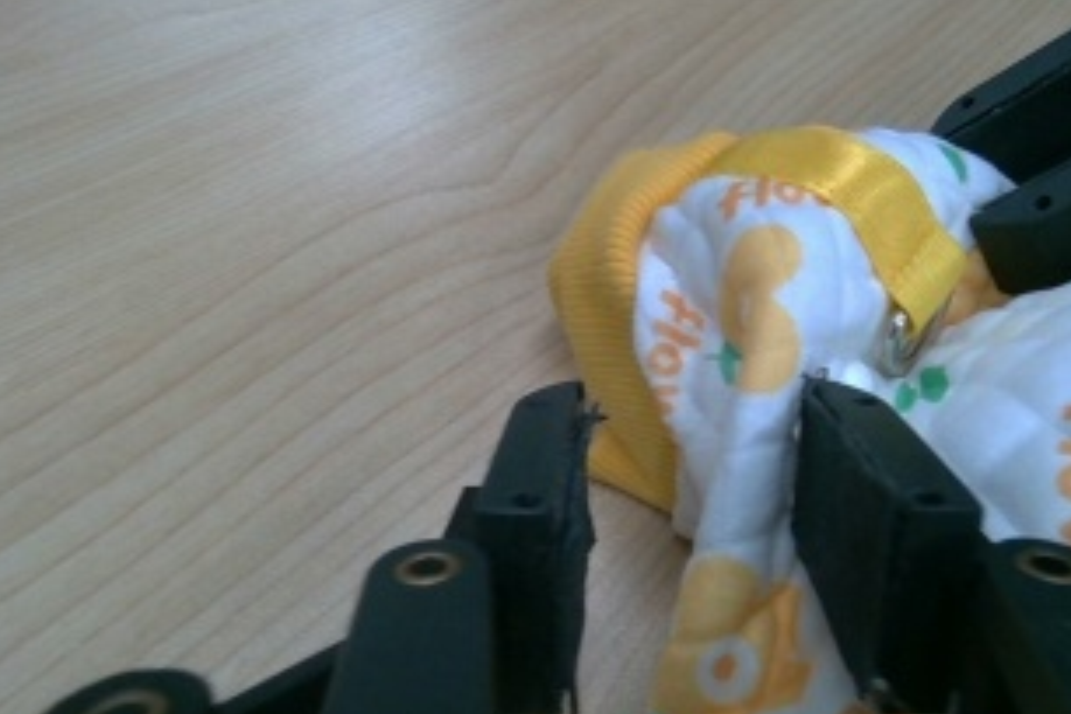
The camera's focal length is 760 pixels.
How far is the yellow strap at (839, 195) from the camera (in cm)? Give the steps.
Actual size ≈ 4.0 cm
Opposite edges: (758, 133), (953, 282)
Size in pixels = √((953 − 758)² + (282 − 133)²) = 245 px
Distance = focal length × actual size ÷ size in pixels = 760 × 4.0 ÷ 245 = 12.4 cm
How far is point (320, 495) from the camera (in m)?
0.150
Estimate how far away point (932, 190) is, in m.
0.126
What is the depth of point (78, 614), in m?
0.134
